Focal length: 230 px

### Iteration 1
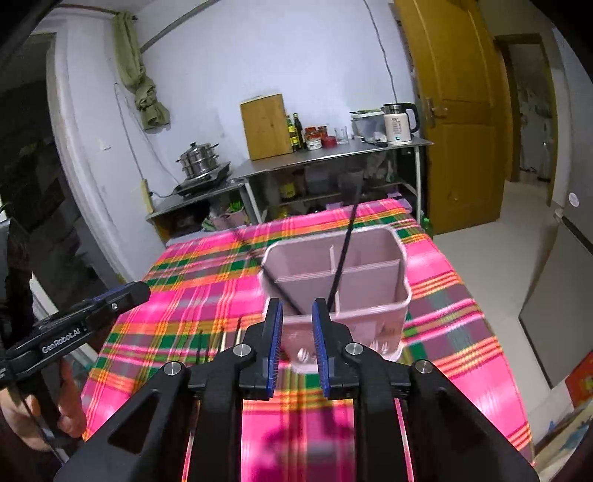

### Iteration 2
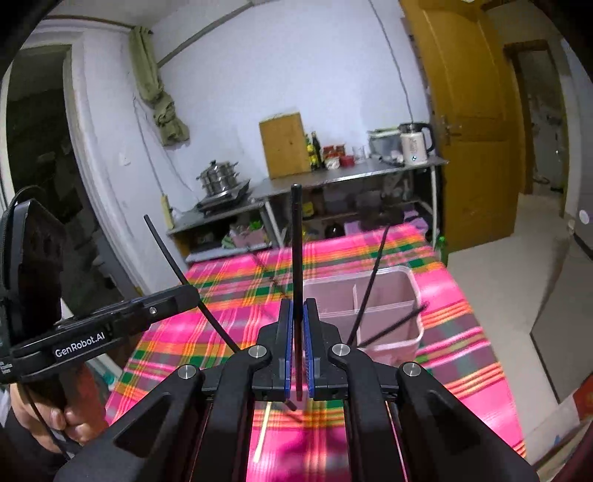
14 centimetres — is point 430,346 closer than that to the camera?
no

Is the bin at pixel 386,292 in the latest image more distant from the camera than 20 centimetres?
yes

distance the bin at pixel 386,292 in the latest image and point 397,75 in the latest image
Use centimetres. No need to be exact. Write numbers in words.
one hundred sixty-nine centimetres

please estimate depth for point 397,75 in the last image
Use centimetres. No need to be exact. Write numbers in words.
one hundred sixteen centimetres

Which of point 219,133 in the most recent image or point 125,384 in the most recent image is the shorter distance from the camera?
point 125,384 in the most recent image

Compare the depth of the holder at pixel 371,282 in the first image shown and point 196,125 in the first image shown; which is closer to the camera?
the holder at pixel 371,282 in the first image shown

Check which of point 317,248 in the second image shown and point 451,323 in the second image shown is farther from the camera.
point 317,248 in the second image shown

